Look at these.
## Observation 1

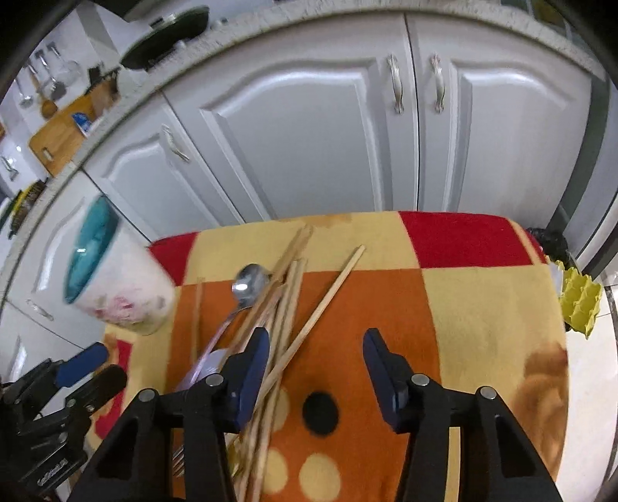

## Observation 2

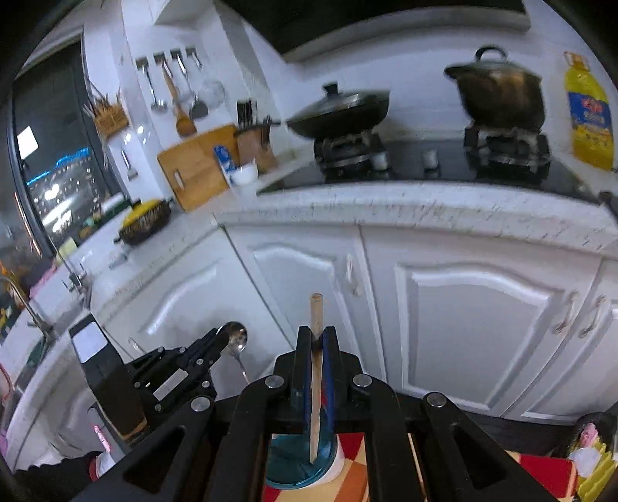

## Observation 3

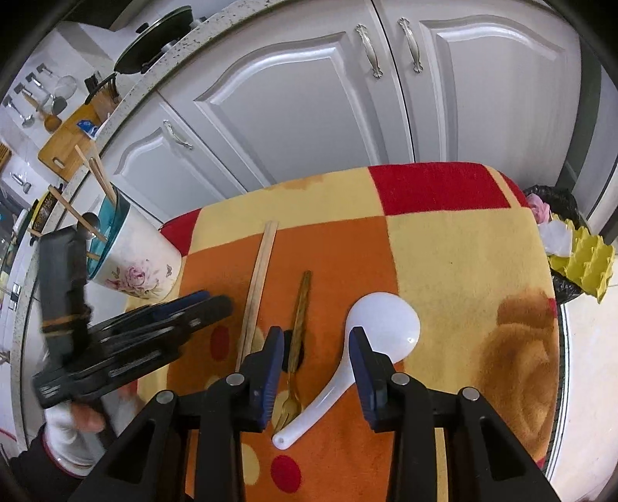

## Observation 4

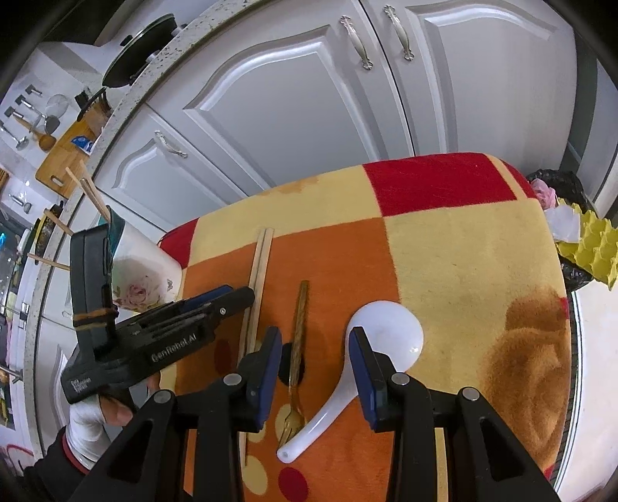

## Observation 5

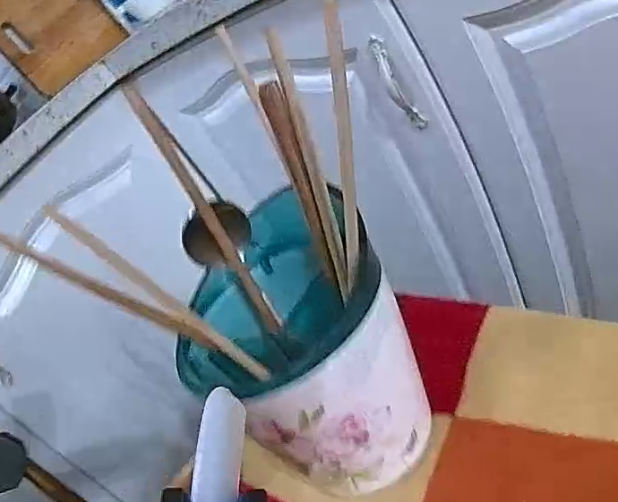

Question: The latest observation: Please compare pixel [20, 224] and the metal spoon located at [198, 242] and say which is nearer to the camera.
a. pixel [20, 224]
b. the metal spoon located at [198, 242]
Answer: b

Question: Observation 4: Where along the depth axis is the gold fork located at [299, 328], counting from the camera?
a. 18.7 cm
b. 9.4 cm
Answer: a

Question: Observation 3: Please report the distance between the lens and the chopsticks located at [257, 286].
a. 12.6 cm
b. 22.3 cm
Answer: b

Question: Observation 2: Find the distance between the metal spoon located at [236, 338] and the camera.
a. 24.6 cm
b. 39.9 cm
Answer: a

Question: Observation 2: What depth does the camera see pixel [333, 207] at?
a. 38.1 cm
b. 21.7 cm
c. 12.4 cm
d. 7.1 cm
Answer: a

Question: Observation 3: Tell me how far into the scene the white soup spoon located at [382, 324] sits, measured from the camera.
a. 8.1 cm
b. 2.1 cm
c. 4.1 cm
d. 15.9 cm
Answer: d

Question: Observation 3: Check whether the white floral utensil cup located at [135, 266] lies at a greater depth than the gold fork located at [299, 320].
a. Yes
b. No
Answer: a

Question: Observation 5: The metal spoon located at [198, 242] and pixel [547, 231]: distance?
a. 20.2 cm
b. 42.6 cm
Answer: b

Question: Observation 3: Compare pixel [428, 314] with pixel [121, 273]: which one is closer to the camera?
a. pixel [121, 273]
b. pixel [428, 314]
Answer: b

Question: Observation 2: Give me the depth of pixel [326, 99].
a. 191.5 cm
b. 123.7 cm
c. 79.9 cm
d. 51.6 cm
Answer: d

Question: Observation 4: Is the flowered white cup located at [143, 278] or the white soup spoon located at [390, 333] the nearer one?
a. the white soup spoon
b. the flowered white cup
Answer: a

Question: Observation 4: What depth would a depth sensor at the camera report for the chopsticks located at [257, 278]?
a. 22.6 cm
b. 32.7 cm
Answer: a

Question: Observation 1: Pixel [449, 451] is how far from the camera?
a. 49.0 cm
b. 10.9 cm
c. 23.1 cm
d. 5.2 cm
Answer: b

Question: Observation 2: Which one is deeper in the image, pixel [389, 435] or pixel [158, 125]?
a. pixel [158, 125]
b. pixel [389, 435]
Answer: a

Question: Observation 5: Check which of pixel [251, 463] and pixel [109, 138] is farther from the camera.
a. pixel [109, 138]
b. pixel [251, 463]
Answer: a

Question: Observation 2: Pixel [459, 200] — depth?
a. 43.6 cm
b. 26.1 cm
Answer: b

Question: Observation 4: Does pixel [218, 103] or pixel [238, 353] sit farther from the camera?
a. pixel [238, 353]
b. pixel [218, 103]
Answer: b

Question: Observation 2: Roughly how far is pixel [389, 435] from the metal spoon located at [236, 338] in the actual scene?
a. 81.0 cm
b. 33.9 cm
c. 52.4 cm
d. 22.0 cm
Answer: d

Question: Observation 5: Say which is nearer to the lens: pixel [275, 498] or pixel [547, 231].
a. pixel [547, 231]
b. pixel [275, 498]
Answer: b

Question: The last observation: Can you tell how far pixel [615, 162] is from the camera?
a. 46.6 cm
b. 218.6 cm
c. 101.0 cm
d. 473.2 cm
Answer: a

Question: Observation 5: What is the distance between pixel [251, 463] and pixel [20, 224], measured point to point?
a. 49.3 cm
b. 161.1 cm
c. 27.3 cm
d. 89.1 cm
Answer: a

